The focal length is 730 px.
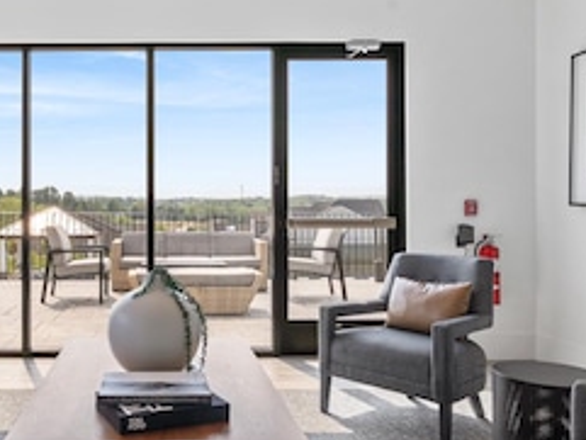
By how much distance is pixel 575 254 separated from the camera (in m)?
5.11

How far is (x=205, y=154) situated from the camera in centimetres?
535

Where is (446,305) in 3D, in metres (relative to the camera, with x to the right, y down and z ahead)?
(0.73, 0.42, 3.85)

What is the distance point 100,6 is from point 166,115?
2.91 feet

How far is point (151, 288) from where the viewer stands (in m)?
2.71

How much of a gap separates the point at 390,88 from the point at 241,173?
1207 mm

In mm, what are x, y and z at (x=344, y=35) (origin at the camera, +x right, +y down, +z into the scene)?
(322, -1291, 5232)

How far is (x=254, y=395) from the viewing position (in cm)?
259

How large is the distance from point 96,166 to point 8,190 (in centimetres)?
66

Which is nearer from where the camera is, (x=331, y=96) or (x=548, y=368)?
(x=548, y=368)

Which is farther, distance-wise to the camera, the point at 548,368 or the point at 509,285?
the point at 509,285

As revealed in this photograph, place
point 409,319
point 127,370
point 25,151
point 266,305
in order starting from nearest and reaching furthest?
point 127,370, point 409,319, point 25,151, point 266,305

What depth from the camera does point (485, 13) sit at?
5.39 metres

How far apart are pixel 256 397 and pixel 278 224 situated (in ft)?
9.07

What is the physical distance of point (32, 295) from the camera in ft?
17.4

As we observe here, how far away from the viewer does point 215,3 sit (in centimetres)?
506

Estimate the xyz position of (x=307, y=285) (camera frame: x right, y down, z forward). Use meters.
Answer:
(0.07, 0.47, 5.37)

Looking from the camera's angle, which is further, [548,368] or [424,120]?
[424,120]

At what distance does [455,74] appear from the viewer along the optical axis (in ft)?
17.6

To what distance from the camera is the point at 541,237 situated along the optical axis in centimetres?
546

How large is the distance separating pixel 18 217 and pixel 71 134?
713 millimetres

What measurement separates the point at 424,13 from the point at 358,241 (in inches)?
65.4

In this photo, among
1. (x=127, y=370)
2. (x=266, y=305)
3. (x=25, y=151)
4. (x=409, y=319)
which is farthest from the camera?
(x=266, y=305)
